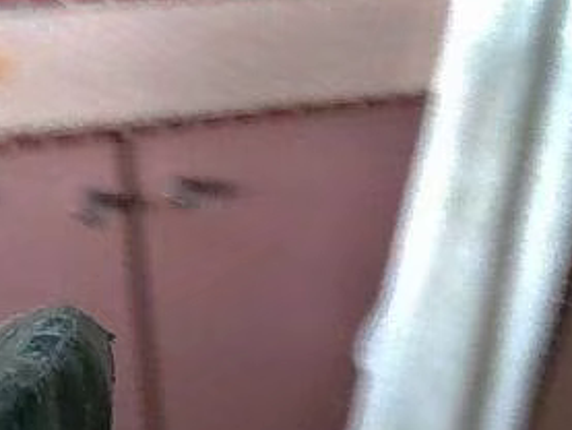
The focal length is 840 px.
1. Say the depth of pixel column 155, row 306. Report lengths in inches. Just the number.
24.6
2. distance camera pixel column 143, row 323
Report lengths in inches. Just the number.
24.9
3. If you stretched a string from pixel column 42, row 205 straight to pixel column 267, row 46, how long would it be in inches? Just the number.
7.2
